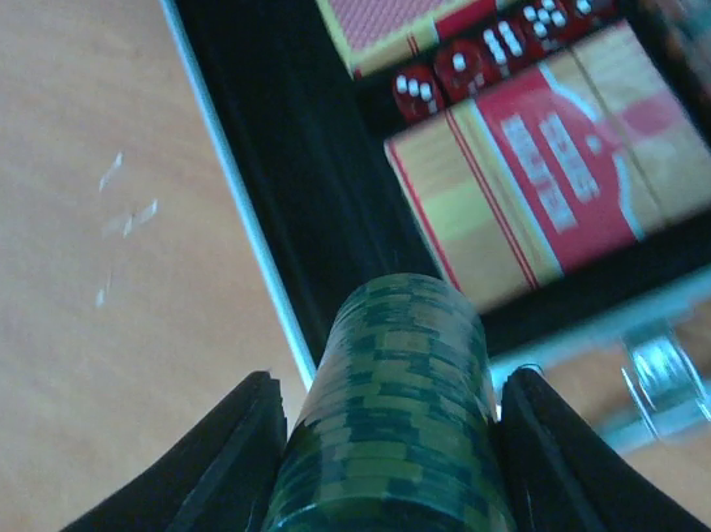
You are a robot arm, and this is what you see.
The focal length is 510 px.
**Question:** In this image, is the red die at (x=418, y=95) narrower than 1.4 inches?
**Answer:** yes

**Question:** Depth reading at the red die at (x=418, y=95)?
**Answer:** 7.3 inches

